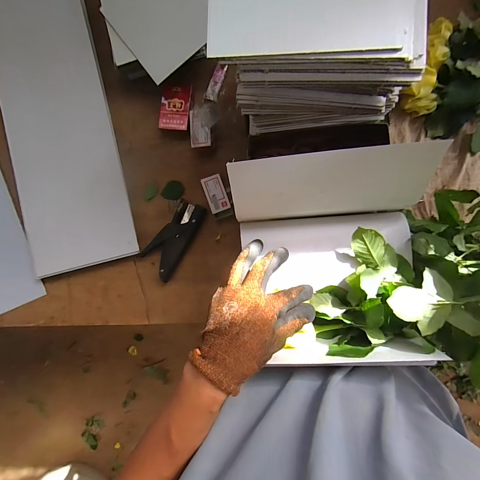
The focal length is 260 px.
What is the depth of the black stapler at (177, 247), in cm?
47.9
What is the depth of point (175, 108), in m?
0.466
